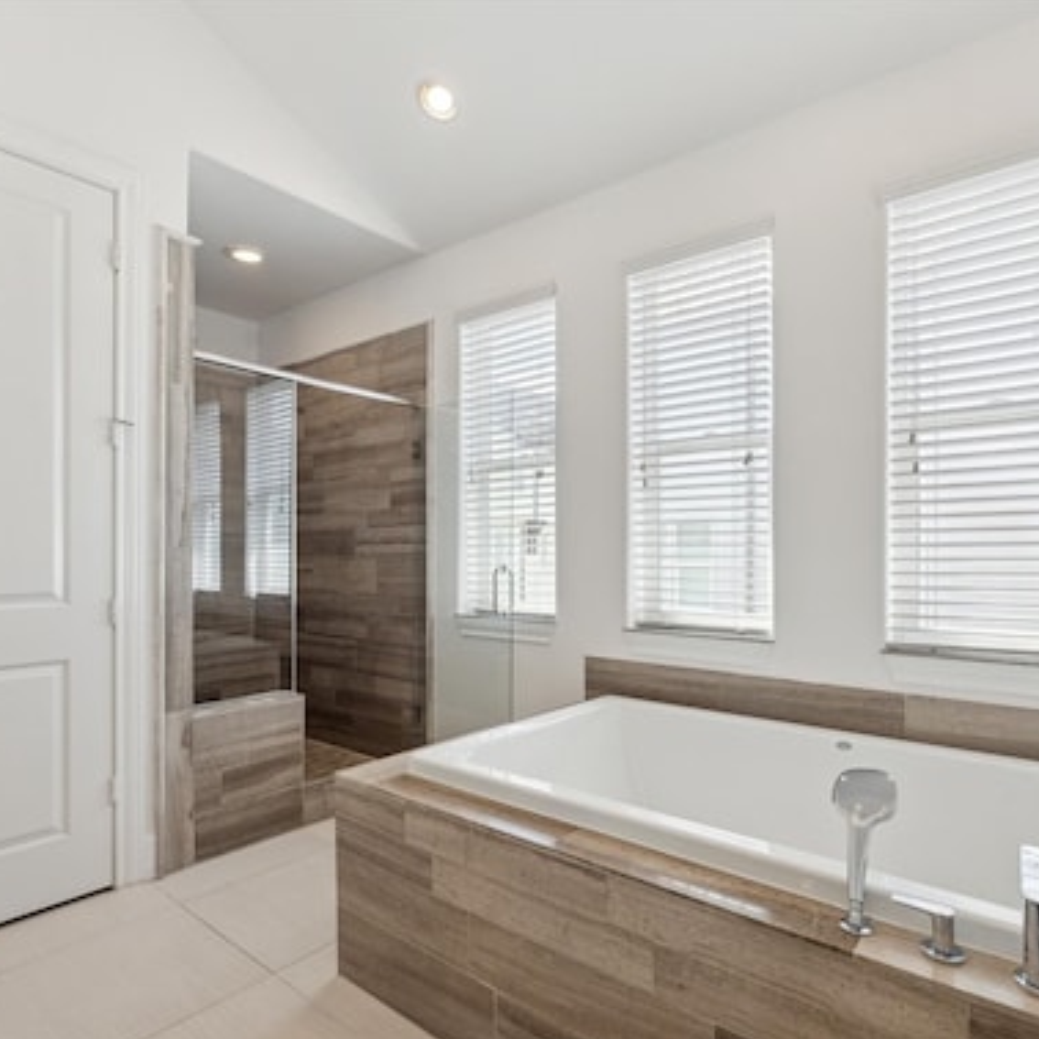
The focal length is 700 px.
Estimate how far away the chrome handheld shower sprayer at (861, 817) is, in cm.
114.6
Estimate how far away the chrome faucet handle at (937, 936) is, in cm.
108.5
